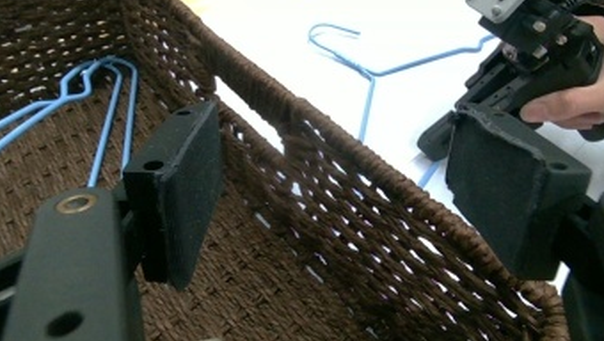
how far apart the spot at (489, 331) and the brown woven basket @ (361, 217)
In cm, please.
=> 7.3 cm
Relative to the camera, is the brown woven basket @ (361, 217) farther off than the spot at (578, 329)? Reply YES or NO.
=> YES
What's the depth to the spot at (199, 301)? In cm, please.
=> 23.7 cm
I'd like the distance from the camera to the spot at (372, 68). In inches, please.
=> 16.2 in
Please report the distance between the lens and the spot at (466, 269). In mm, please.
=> 154 mm
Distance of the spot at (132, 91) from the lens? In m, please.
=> 0.343 m
